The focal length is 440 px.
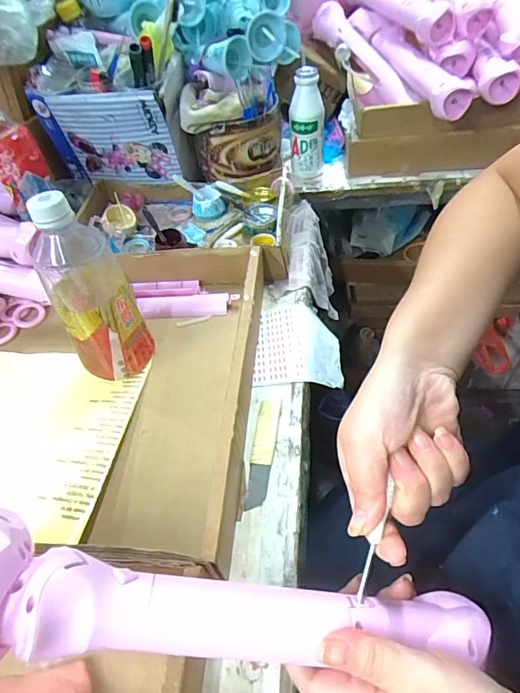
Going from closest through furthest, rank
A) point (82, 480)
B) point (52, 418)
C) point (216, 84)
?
1. point (82, 480)
2. point (52, 418)
3. point (216, 84)

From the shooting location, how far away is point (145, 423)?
0.42m

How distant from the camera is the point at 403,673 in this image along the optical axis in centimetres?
22.1

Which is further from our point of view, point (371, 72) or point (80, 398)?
point (371, 72)

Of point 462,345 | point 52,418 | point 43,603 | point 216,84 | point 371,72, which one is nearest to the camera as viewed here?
point 43,603

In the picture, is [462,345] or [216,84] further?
[216,84]

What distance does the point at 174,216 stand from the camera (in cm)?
65.3

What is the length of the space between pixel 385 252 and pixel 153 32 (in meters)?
0.58

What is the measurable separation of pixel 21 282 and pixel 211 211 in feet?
0.89

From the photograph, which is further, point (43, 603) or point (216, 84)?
point (216, 84)

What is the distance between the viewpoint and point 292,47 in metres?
0.65

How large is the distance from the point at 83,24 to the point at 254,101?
0.922 ft

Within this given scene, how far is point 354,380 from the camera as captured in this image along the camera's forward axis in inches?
40.47

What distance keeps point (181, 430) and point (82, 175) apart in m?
0.46

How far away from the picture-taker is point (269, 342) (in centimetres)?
48.0

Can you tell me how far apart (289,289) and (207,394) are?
17.3 centimetres

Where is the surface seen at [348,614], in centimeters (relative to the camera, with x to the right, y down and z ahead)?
(5.1, 15.3, 25.2)

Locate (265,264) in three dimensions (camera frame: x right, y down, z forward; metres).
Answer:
(0.007, -0.098, 0.530)

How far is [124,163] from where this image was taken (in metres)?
0.63

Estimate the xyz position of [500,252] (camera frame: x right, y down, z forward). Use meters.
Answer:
(0.174, -0.068, 0.318)

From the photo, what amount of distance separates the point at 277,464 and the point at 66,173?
1.806 feet

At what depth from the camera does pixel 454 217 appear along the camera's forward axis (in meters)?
0.34

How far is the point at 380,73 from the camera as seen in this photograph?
2.151 feet
